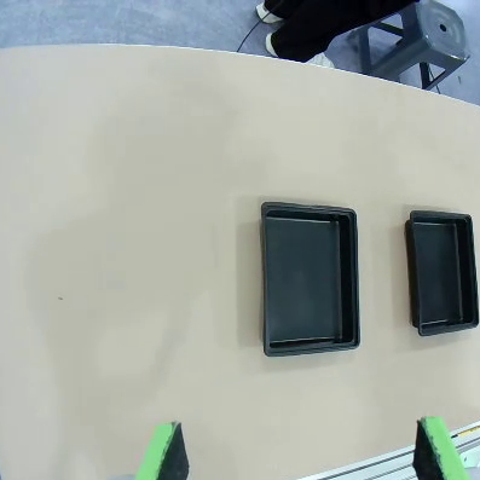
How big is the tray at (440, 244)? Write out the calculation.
True size: about 18.9 cm
Opposite edges: (437, 212), (446, 332)
Size in the image = sqrt((446 - 437)^2 + (332 - 212)^2) = 120 px
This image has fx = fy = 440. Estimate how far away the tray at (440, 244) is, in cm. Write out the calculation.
Depth = focal length * true size / size in the image = 440 * 18.9 / 120 = 69.3 cm
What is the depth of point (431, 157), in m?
0.69
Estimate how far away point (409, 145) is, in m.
0.67
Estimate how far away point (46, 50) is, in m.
0.42
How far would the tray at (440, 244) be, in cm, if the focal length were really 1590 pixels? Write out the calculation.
Depth = focal length * true size / size in the image = 1590 * 18.9 / 120 = 250.4 cm
